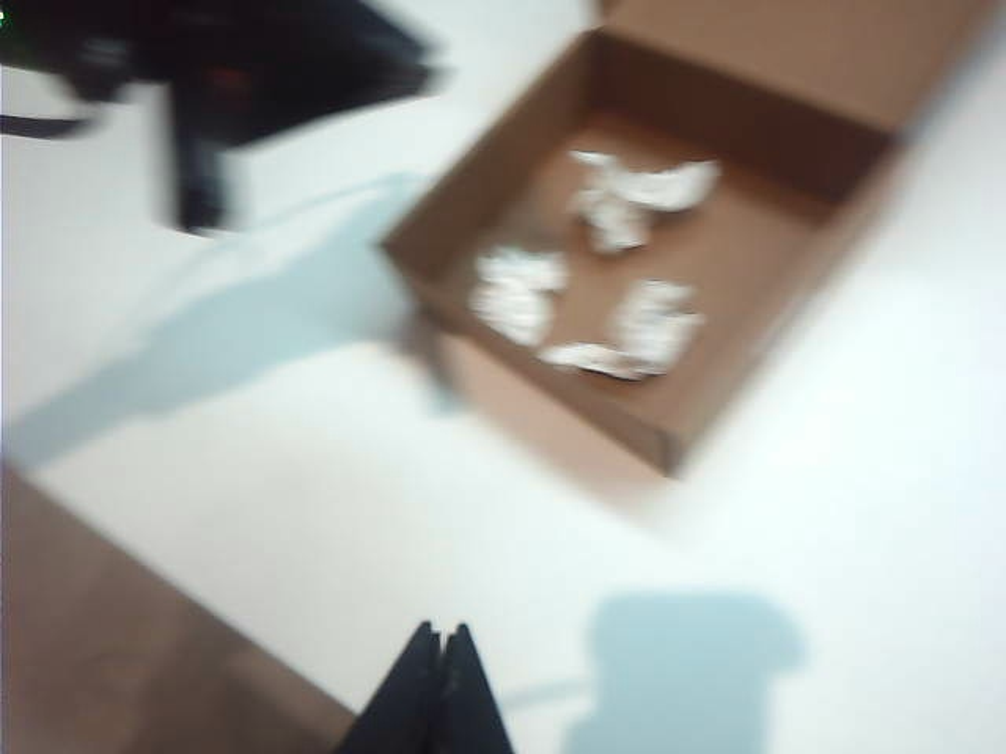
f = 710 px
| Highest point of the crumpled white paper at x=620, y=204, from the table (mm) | 47 |
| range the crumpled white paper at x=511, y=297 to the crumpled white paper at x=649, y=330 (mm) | 81 |
